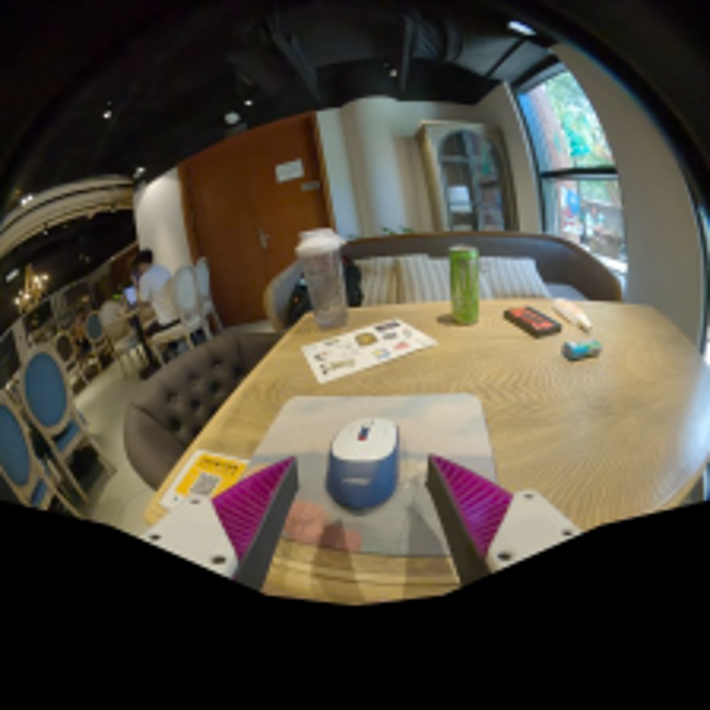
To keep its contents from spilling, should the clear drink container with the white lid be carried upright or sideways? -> Upright
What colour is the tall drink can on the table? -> Green
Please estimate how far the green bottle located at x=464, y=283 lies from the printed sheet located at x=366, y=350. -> approximately 0.229 m
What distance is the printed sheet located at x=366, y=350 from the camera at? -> approximately 0.497 m
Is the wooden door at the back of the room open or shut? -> The door is shut.
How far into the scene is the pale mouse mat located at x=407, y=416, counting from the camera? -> approximately 0.321 m
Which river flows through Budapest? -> The Danube
